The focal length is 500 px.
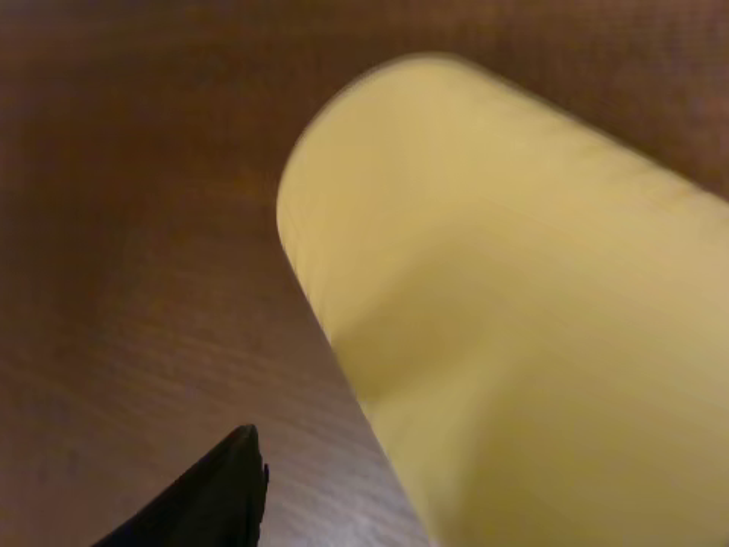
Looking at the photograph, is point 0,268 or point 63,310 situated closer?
point 63,310

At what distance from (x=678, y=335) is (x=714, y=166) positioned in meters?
0.037

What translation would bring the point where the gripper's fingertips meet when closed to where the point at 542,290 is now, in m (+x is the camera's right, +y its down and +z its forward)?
(0.040, -0.030, 0.020)

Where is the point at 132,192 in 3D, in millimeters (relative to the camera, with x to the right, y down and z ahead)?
(-99, -35, 215)

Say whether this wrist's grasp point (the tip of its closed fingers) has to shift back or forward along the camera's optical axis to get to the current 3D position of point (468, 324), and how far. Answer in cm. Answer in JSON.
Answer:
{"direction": "forward", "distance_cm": 3.1}

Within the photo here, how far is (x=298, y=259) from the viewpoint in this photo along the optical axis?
16.2 centimetres

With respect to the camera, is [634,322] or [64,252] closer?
[634,322]

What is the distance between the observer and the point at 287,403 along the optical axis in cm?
17.4

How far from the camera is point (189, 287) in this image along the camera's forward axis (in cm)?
19.9

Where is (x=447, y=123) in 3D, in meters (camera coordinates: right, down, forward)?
(0.022, -0.039, 0.128)

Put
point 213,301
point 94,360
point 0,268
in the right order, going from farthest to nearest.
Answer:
point 0,268 → point 94,360 → point 213,301

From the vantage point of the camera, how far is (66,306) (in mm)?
252

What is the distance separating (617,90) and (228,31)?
0.133 m

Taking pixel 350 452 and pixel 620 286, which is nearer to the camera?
pixel 620 286

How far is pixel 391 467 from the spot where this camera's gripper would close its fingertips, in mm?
64

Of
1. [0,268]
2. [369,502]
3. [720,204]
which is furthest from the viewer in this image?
[0,268]

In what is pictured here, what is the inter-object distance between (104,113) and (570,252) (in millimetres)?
208

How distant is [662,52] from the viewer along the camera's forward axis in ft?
0.348

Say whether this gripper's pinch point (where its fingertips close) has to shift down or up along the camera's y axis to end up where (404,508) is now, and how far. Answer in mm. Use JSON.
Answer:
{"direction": "down", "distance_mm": 39}

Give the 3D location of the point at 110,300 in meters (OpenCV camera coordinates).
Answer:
(-0.117, 0.012, 0.230)

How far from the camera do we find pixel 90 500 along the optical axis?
0.832ft

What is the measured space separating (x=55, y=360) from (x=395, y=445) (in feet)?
0.685

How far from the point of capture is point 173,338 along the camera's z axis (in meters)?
0.206

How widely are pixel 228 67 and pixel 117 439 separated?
0.579ft

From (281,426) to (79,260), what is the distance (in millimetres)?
140

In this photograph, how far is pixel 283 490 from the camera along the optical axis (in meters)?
0.179

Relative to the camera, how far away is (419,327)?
134mm
